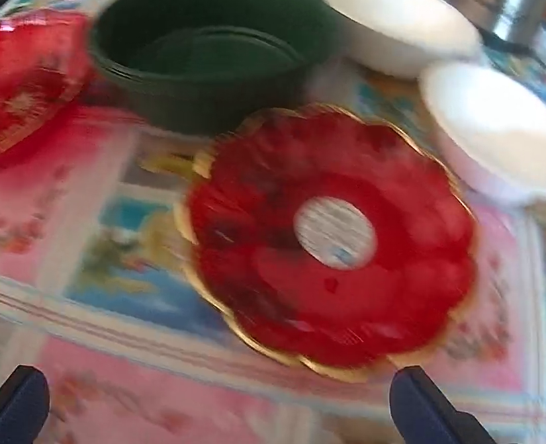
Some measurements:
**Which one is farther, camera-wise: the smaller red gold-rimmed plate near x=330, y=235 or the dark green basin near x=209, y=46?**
The dark green basin sits farther back.

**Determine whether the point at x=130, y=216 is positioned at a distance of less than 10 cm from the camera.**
no

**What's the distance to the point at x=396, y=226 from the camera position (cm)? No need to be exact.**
It's 24 cm away.

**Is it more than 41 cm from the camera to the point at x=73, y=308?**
no

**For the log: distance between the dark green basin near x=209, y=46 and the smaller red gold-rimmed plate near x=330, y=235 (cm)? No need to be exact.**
It's about 21 cm.

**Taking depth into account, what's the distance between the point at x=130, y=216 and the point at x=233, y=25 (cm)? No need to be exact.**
22 cm

